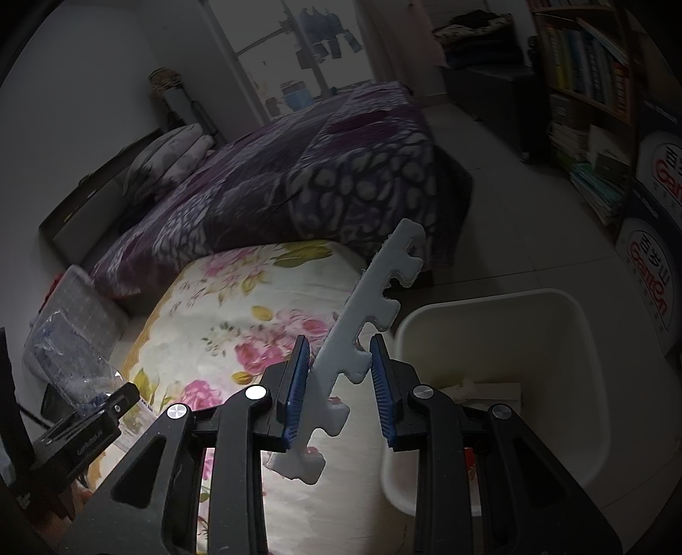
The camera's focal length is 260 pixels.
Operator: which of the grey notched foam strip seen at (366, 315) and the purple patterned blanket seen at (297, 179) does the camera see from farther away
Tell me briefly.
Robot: That would be the purple patterned blanket.
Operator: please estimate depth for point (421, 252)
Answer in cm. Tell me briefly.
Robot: The camera is 43.2 cm from point (421, 252).
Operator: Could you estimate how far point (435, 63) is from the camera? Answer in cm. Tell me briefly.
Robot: Looks like 149.8 cm.
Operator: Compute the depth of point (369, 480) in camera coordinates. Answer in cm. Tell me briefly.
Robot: Close to 18.5 cm.
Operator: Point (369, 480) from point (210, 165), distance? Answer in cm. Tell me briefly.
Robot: The distance is about 165.0 cm.
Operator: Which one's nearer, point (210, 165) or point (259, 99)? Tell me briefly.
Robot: The closer one is point (210, 165).
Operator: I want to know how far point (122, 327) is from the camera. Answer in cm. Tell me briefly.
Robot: Depth: 111.9 cm.
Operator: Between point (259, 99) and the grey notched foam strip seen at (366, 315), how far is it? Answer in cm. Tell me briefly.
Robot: I'd say 278.0 cm.
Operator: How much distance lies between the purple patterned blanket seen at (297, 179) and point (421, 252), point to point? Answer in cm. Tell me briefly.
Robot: My estimate is 26.9 cm.
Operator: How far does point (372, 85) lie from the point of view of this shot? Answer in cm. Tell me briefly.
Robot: The camera is 132.7 cm from point (372, 85).
